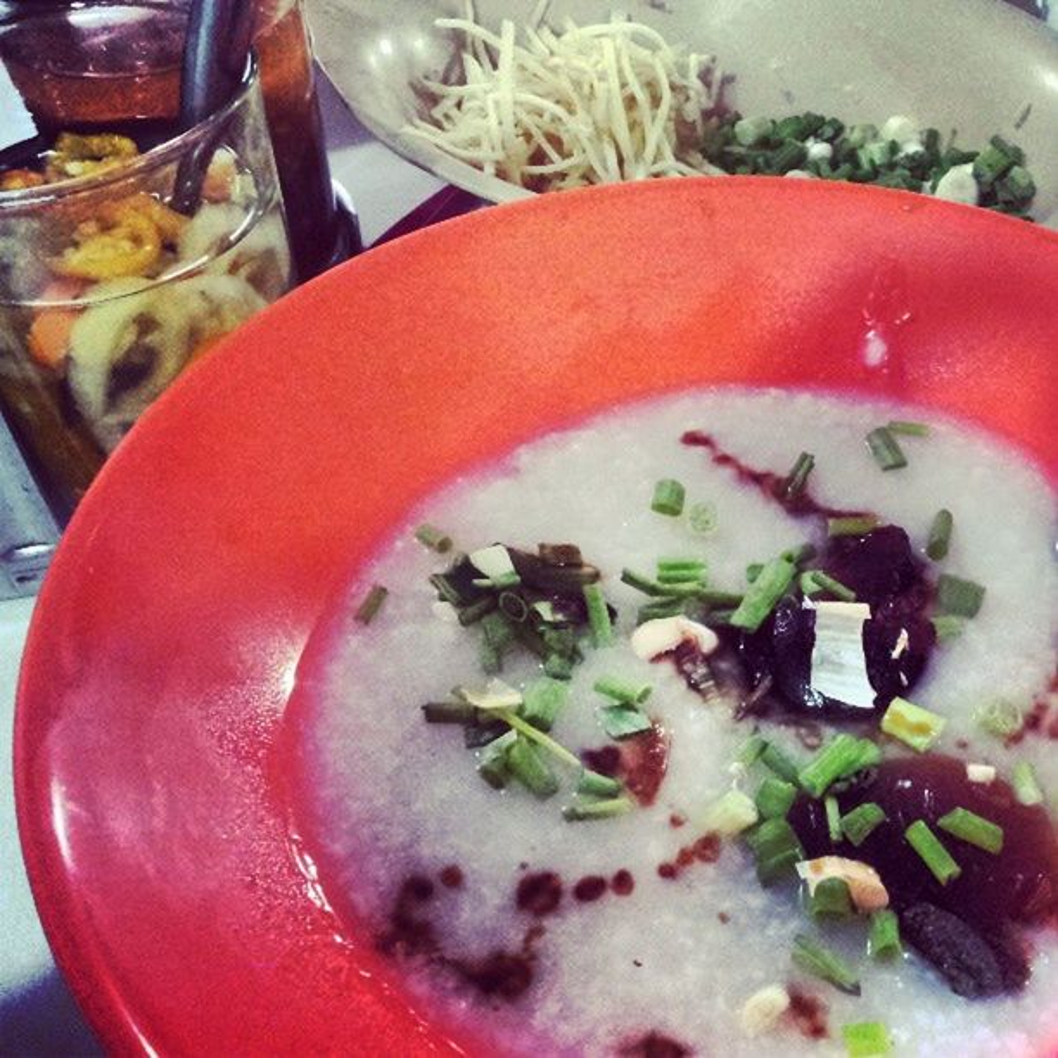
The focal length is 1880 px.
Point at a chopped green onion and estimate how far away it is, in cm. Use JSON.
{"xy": [837, 763], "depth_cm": 28.7}
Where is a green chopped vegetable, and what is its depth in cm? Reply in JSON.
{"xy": [932, 853], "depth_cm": 27.7}
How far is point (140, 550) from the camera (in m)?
0.296
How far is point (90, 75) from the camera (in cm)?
36.7
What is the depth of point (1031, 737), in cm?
29.7
